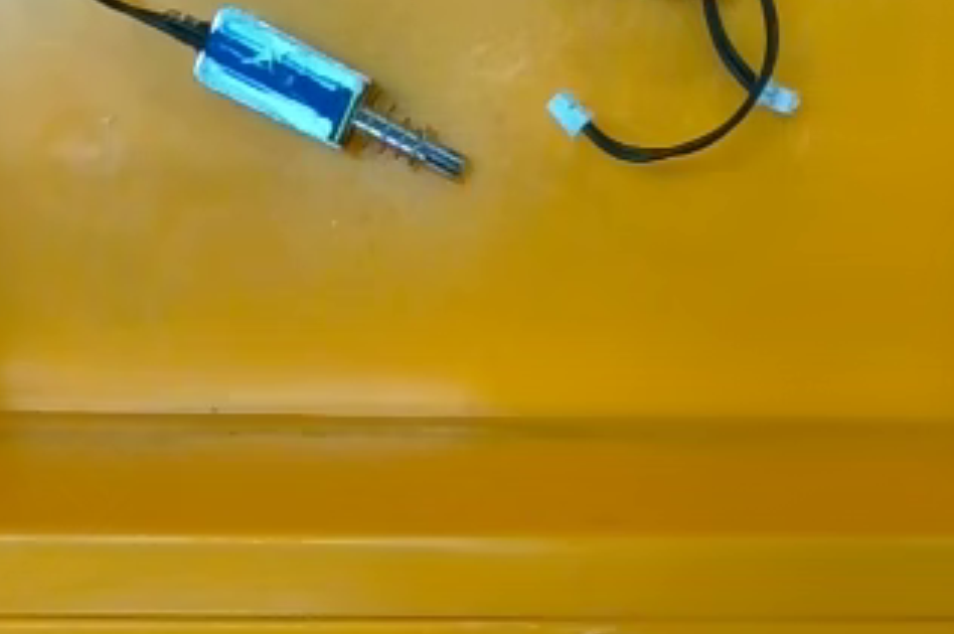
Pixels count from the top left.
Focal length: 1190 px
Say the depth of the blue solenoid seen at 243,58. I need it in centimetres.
22.2

